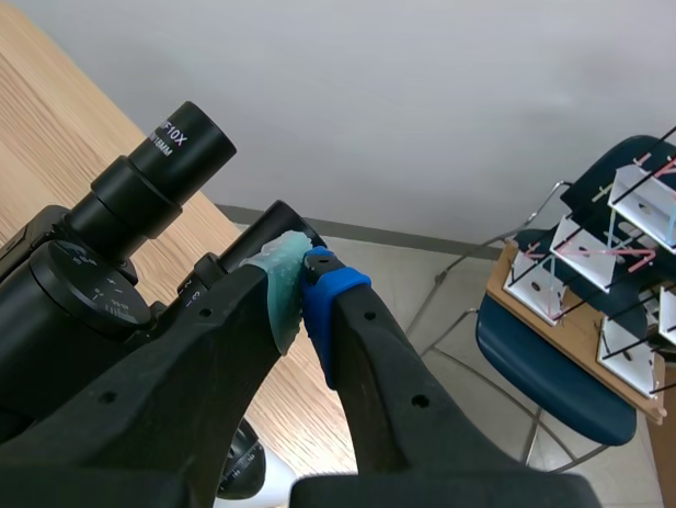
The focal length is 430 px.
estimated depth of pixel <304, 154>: 130.1 centimetres
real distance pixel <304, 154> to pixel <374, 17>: 46.6 centimetres
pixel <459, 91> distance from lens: 109.5 centimetres
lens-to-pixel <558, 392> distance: 101.9 centimetres
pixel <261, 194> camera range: 147.9 centimetres
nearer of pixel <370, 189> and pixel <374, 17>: pixel <374, 17>
